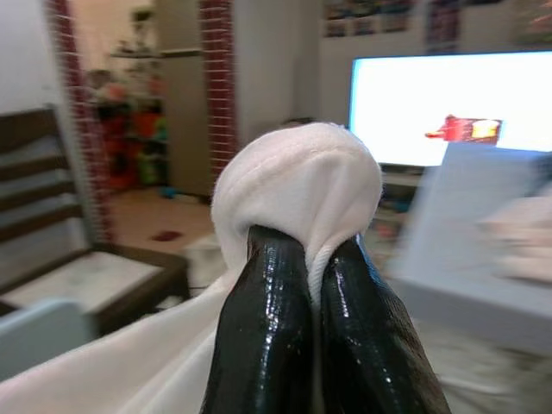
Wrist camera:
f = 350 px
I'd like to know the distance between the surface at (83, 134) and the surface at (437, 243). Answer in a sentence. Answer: It comes to 1136 mm.
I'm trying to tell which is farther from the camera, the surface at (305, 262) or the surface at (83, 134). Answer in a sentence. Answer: I'd go with the surface at (83, 134).
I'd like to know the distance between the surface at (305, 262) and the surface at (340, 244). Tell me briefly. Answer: ~8 mm
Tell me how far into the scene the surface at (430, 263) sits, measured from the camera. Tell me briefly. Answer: Somewhere near 391 mm.
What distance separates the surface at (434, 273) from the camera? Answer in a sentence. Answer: The surface at (434, 273) sits about 372 mm away.
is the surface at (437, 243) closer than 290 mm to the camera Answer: No.
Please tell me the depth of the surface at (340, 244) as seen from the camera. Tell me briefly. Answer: Roughly 73 mm from the viewpoint.
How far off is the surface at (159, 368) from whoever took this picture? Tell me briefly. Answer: 99 mm.
